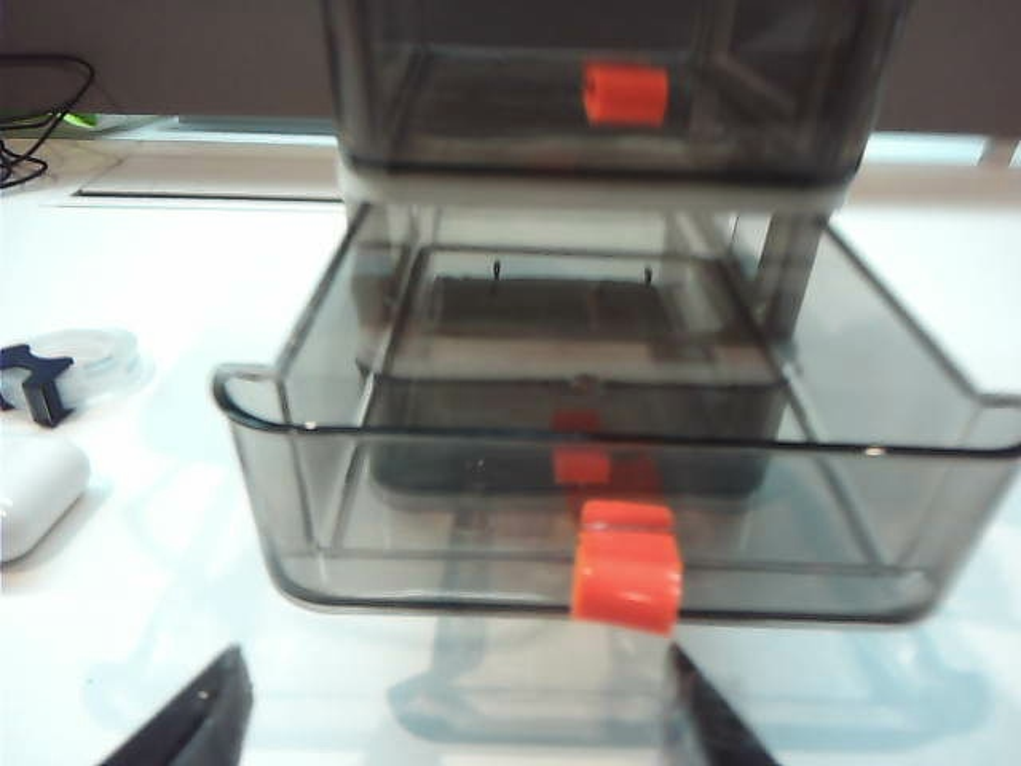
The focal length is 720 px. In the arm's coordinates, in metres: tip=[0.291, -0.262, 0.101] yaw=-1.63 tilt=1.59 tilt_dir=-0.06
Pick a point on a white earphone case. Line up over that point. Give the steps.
White earphone case: pixel (29, 497)
Where the gripper would land: below the image
Offset right in the image ≈ -0.132 m
Offset up in the image ≈ 0.103 m
Image right, in the arm's axes = (cos(yaw), sin(yaw)) = (cos(-1.63), sin(-1.63)) = (-0.059, -0.998)
Image up, in the arm's axes = (-sin(yaw), cos(yaw)) = (0.998, -0.059)
Move = offset right * image right + offset up * image up = -0.132 * (-0.059, -0.998) + 0.103 * (0.998, -0.059) = (0.111, 0.126) m
Goal = tip + move = (0.291, -0.262) + (0.111, 0.126) = (0.402, -0.136) m
Distance to move = sqrt(0.111^2 + 0.126^2) = 0.168 m
Lined up to begin with (within 0.02 m)? 0.168 >= 0.02, so no
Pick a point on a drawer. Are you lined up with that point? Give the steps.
Drawer: pixel (626, 578)
Where the gripper would land: below the image
Offset right in the image ≈ 0.024 m
Offset up in the image ≈ 0.015 m
Image right, in the arm's axes = (cos(yaw), sin(yaw)) = (cos(-1.63), sin(-1.63)) = (-0.059, -0.998)
Image up, in the arm's axes = (-sin(yaw), cos(yaw)) = (0.998, -0.059)
Move = offset right * image right + offset up * image up = 0.024 * (-0.059, -0.998) + 0.015 * (0.998, -0.059) = (0.014, -0.025) m
Goal = tip + move = (0.291, -0.262) + (0.014, -0.025) = (0.305, -0.287) m
Distance to move = sqrt(0.014^2 + (-0.025)^2) = 0.029 m
Lined up (within 0.02 m)? 0.029 >= 0.02, so no
